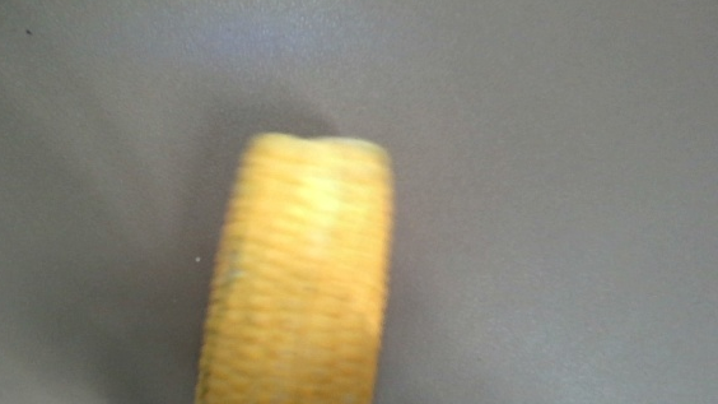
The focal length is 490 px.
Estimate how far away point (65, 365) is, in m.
0.156
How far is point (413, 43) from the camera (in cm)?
14.3
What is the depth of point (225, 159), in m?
0.146
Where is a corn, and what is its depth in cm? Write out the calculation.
Position in the image: (292, 334)
Opposite edges: (203, 344), (375, 368)
Size in the image = √((375 - 203)² + (368 - 344)²) = 174 px
Real size ≈ 4.6 cm
Distance from the camera = focal length × real size / size in the image = 490 × 4.6 / 174 = 13.0 cm
